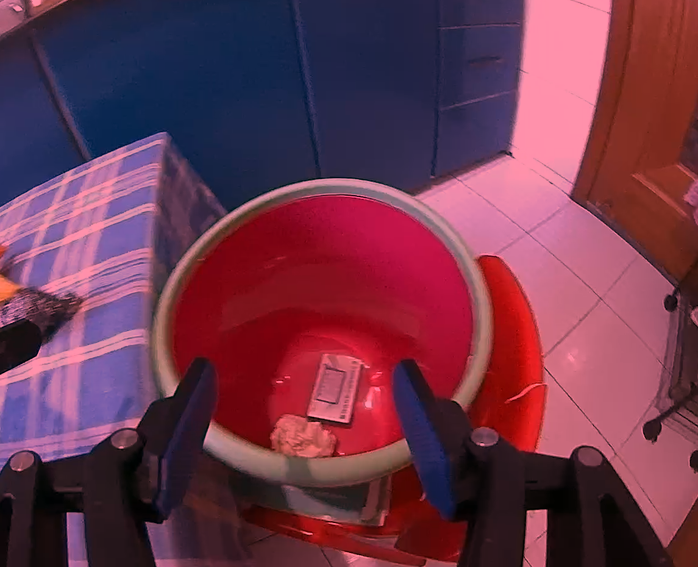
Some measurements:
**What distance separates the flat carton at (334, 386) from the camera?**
45 centimeters

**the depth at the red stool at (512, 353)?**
28 centimeters

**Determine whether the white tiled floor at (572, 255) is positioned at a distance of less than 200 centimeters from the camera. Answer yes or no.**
yes

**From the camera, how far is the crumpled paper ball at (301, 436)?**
39 centimeters

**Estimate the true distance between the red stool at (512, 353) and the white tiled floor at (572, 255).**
86 centimeters

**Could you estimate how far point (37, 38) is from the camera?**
34 centimeters

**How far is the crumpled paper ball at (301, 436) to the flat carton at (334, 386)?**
8 centimeters

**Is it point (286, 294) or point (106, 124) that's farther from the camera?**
point (106, 124)

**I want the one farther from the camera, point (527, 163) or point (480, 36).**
point (527, 163)

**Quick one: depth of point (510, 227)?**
103 centimeters

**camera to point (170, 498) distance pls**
6 centimeters

